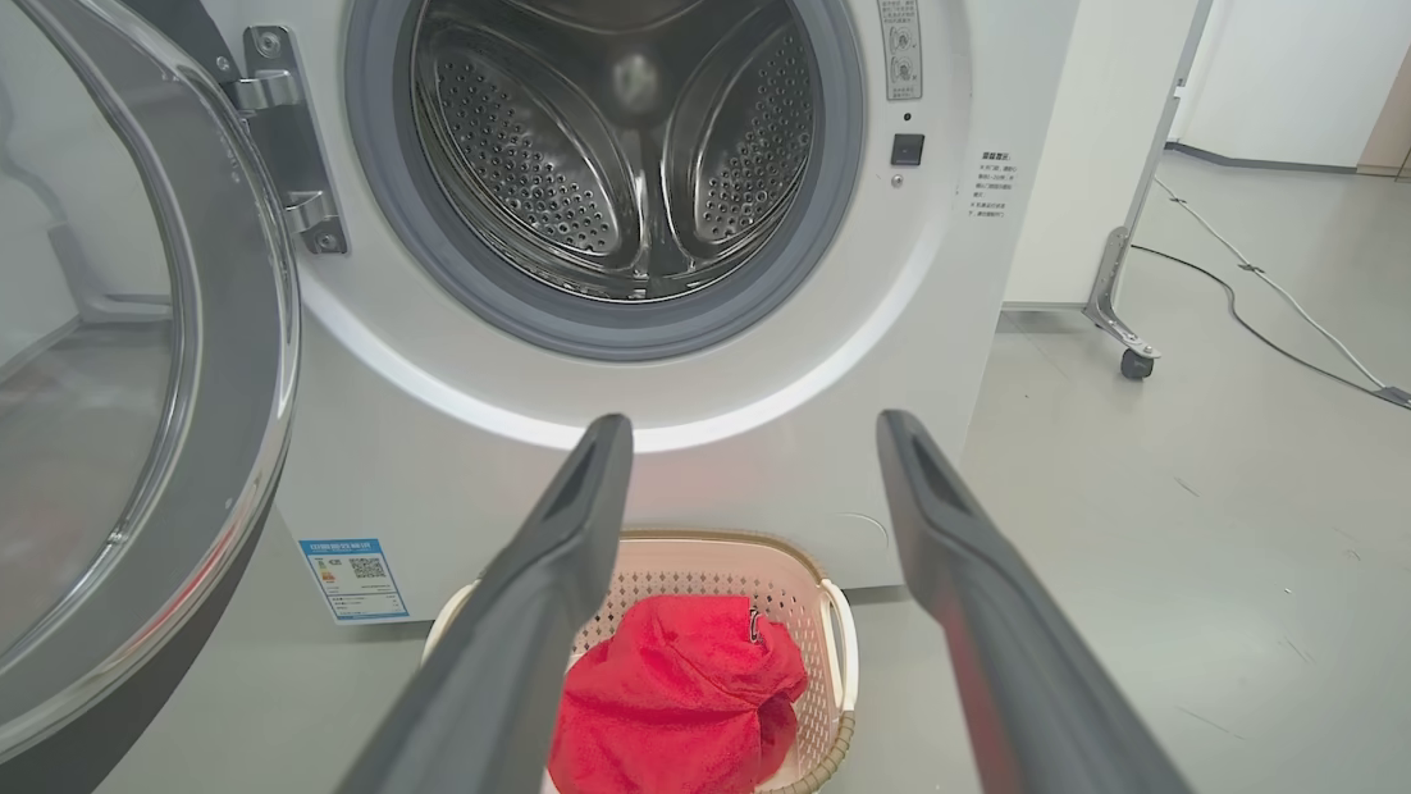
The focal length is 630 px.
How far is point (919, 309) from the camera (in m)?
0.465
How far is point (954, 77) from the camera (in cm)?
39.4
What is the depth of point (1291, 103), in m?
2.739
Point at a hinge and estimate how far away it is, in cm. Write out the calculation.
Pixel: (266, 94)
Opposite edges: (250, 29), (310, 251)
Size in pixels = √((310 - 250)² + (251 - 29)²) = 230 px
True size ≈ 13.3 cm
Distance = focal length × true size / size in pixels = 630 × 13.3 / 230 = 36.4 cm
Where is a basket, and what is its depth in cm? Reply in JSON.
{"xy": [671, 561], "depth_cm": 54.1}
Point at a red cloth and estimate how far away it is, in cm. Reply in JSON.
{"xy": [676, 725], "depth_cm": 45.6}
